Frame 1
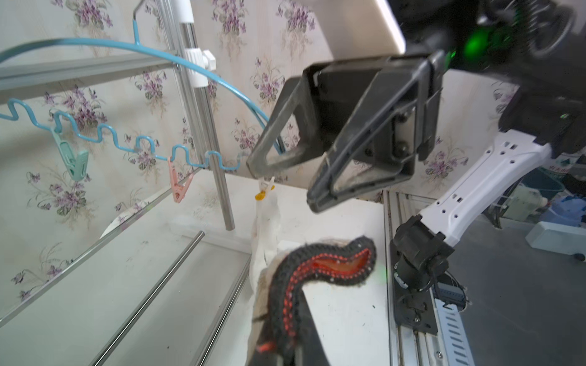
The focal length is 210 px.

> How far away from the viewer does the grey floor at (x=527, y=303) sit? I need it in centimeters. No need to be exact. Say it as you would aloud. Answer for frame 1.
Forty-three centimetres.
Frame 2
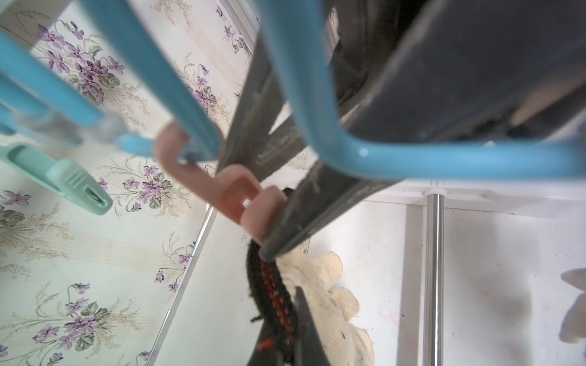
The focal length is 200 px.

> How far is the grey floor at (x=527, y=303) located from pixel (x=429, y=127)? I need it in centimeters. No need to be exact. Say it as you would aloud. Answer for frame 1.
Fifty-four centimetres.
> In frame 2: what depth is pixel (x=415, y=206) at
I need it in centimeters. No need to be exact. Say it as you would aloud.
Twenty-eight centimetres.
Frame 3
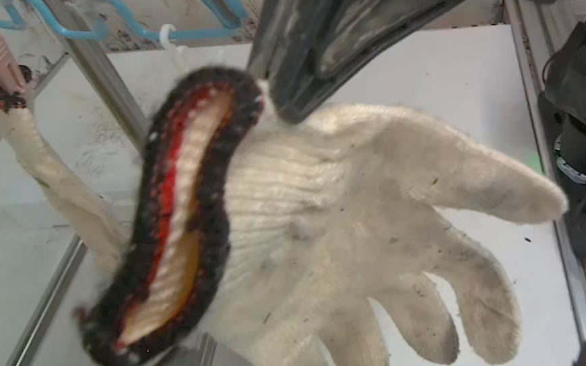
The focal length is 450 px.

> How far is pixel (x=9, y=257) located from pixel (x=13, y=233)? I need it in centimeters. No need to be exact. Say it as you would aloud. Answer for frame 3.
Three centimetres.
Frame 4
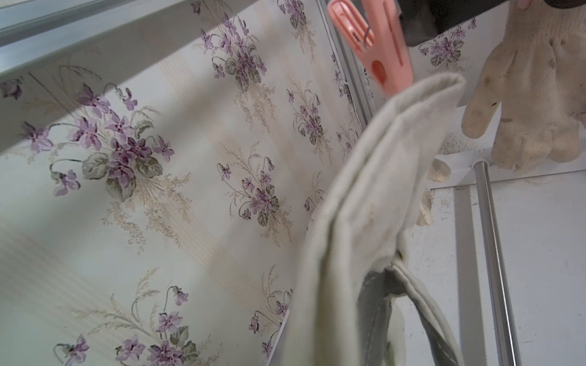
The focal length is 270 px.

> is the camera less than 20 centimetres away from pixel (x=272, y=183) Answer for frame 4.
No.
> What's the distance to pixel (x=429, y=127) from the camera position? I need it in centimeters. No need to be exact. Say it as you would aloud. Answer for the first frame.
Fourteen centimetres.
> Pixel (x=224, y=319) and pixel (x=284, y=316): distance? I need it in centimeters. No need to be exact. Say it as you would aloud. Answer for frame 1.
Forty-one centimetres.
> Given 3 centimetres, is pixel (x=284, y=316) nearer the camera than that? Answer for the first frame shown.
No.
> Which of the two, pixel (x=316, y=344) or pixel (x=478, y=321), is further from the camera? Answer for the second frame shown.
Pixel (x=478, y=321).
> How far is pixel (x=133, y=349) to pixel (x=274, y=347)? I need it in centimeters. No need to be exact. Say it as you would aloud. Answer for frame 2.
Fifty-one centimetres.
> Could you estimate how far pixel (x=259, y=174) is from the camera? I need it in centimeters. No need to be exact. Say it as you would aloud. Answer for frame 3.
Twelve centimetres.
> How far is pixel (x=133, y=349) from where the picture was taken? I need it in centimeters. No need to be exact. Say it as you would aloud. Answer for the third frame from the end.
Thirty-nine centimetres.
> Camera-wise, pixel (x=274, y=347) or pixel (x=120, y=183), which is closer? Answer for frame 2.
Pixel (x=274, y=347).
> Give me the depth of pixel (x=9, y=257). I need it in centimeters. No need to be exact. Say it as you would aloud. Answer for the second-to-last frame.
Fifty-seven centimetres.
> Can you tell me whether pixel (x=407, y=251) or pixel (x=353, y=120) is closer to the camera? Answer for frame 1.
Pixel (x=353, y=120).
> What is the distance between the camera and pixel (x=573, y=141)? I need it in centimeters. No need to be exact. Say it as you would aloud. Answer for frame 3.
Thirty-eight centimetres.
